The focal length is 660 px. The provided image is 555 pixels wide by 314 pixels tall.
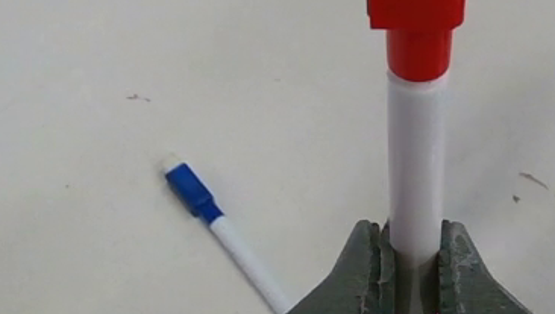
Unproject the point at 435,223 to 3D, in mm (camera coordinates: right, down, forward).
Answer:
(28, 12, 115)

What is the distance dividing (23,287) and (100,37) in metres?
0.14

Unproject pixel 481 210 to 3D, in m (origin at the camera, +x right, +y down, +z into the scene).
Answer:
(0.106, 0.028, 0.332)

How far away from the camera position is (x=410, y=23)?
0.274 feet

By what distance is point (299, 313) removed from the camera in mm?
92

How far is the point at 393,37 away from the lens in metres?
0.09

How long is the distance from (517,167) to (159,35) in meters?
0.21

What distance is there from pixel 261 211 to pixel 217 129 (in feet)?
0.17

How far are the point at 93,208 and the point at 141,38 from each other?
0.332 ft

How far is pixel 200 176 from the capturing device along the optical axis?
345 mm

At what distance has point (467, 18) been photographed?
39.1cm

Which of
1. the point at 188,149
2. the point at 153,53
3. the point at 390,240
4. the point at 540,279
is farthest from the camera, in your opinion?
the point at 153,53

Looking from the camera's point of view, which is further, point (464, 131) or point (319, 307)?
point (464, 131)

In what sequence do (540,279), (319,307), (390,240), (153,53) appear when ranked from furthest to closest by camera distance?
(153,53) > (540,279) > (390,240) > (319,307)

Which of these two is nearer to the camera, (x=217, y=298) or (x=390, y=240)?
(x=390, y=240)

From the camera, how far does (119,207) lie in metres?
0.34

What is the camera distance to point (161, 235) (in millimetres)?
331

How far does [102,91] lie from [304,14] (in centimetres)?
11.8

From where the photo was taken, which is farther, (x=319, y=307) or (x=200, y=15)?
(x=200, y=15)

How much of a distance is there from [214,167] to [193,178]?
17mm

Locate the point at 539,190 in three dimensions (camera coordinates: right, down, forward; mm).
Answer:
(140, 18, 336)

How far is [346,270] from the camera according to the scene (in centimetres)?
11.0

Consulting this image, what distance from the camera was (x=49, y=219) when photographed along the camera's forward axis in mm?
337
